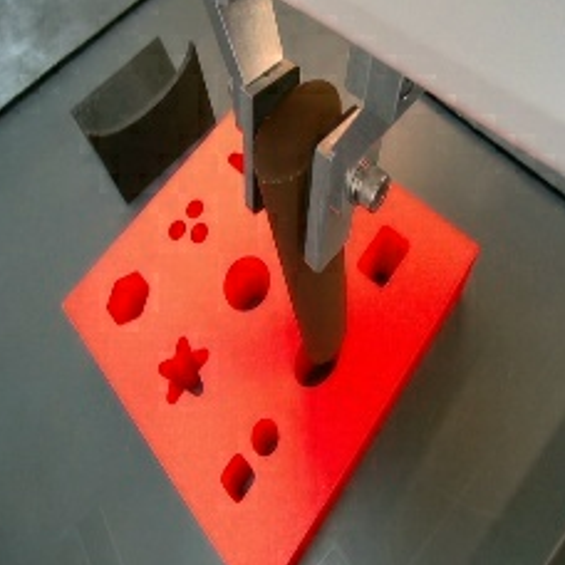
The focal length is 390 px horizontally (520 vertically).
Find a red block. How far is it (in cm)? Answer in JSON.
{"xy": [258, 459], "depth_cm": 24.1}
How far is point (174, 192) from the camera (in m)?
0.332
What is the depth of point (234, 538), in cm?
22.7
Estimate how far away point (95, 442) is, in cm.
31.5
